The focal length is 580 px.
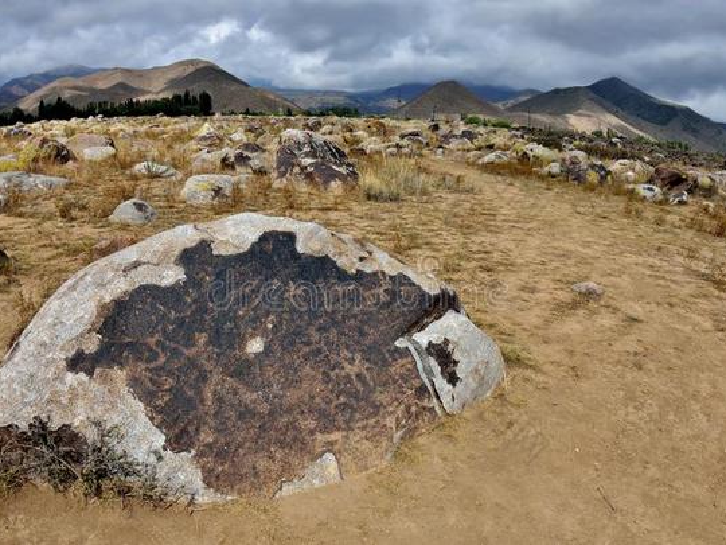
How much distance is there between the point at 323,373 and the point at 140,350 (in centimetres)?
119

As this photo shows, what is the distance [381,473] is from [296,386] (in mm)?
775

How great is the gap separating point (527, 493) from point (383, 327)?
4.77ft

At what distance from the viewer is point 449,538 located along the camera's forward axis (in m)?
3.24

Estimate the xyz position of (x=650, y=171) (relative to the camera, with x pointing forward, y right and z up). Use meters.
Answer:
(17.41, 8.65, 3.04)

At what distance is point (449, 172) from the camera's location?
51.5 feet

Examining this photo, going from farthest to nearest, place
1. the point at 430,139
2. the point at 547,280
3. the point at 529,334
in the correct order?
the point at 430,139 → the point at 547,280 → the point at 529,334

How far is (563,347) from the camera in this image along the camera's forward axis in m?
5.38

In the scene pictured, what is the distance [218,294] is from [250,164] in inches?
395

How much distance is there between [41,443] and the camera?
3.33 metres

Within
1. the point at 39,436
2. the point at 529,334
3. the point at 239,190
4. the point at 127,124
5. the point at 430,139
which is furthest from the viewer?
the point at 127,124

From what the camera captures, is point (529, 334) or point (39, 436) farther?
point (529, 334)

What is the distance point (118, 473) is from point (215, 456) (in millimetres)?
556

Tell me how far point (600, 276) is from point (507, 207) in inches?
169

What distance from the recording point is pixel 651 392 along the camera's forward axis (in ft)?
15.5

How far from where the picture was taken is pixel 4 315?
5449 mm

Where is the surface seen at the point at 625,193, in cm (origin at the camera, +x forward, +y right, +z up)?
(1412, 643, 194)

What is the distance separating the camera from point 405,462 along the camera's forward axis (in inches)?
149

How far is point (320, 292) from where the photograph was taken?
4.24 metres

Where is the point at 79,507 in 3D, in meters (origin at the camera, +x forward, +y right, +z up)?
(3.27, -1.61, -1.34)

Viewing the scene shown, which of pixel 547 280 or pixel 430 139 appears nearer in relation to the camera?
pixel 547 280

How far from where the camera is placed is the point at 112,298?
383 cm

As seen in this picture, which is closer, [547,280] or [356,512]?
[356,512]
